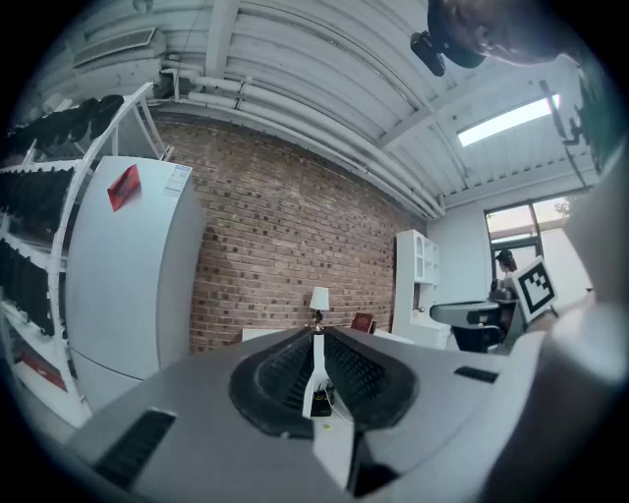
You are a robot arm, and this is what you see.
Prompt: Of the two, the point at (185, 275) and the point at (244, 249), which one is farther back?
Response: the point at (244, 249)

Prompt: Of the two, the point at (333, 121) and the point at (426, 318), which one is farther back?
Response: the point at (426, 318)

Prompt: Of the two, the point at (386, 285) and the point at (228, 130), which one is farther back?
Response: the point at (386, 285)

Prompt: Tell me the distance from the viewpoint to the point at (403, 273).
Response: 169.3cm

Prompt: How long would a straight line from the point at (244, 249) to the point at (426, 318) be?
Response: 225.6cm

